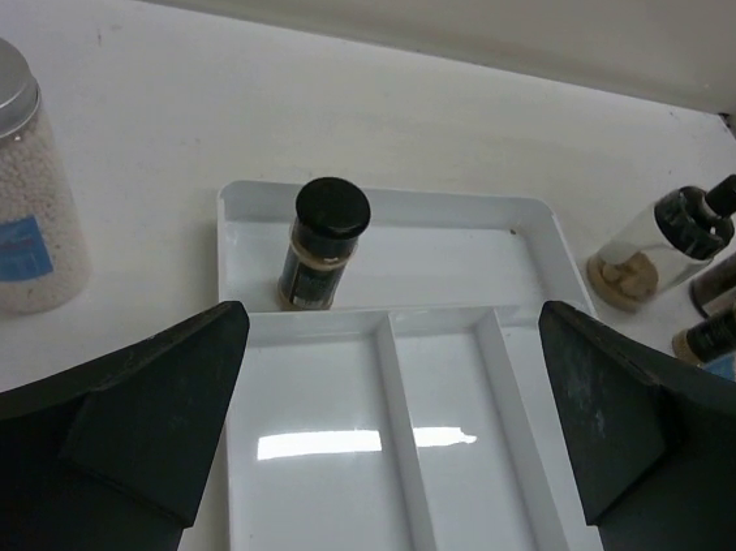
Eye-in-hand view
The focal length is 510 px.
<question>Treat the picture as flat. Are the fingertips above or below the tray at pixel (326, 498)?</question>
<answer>above</answer>
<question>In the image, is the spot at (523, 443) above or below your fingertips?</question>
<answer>below</answer>
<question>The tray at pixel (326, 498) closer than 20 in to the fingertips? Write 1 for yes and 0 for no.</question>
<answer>1</answer>
